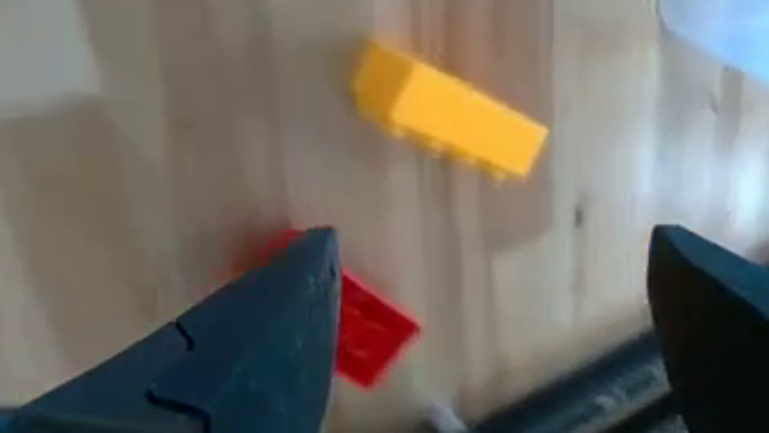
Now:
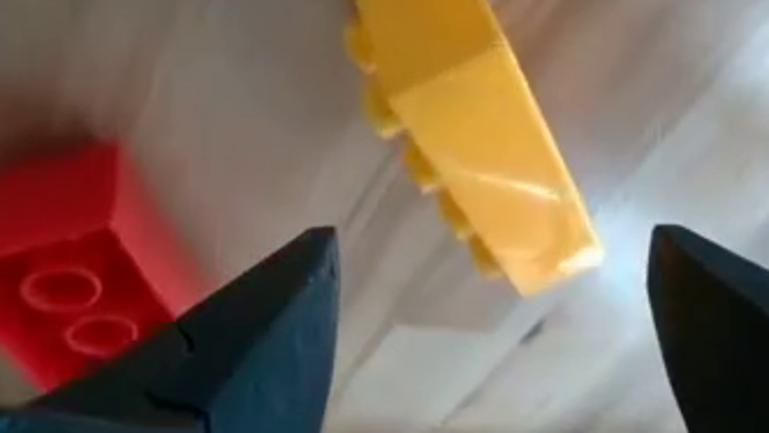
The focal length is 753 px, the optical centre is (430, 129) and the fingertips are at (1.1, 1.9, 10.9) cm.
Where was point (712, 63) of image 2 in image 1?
[545, 0]
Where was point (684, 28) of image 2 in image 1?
out of view
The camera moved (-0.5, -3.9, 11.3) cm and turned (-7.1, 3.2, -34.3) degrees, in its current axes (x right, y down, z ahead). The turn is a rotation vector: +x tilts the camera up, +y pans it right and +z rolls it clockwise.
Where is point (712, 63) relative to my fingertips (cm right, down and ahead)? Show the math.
In image 1: (545, 0)
Lens distortion: small
With the camera's turn undone = (545, 0) rotated by (7.1, -3.2, 34.3) degrees = (587, -14)
Parallax in x = 587 - 712 = -125 px
Pixels from centre = 587 - 430 = 157 px
Depth = (focal length * move right - pixels from centre * move ahead) / parallax = (753 * (-0.5) - 157 * 11.3) / (-125) = (-376.5 - 1774.1) / (-125) = -2150.6 / (-125) = 17.2 cm
Right of the camera = (x - centre x) * depth / focal length = (712 - 430) * 17.2 / 753 = 6.4 cm
Down from the camera = (y - centre y) * depth / focal length = (63 - 129) * 17.2 / 753 = -1.5 cm
Offset = (right, down, depth) - fingertips = (6.4, -1.5, 17.2) - (1.1, 1.9, 10.9) = (5.3, -3.4, 6.3) cm
Would the fingertips close on that exact spot? no
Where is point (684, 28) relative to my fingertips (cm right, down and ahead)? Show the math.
In image 1: out of view, so can't triangulate
Depth by eye ≈ 15.7 cm
Right of the camera = (x - centre x) * depth / focal length = (684 - 430) * 15.7 / 753 = 5.3 cm
Down from the camera = (y - centre y) * depth / focal length = (28 - 129) * 15.7 / 753 = -2.1 cm
Offset = (right, down, depth) - fingertips = (5.3, -2.1, 15.7) - (1.1, 1.9, 10.9) = (4.2, -4.0, 4.8) cm
Would the fingertips close on that exact spot? no
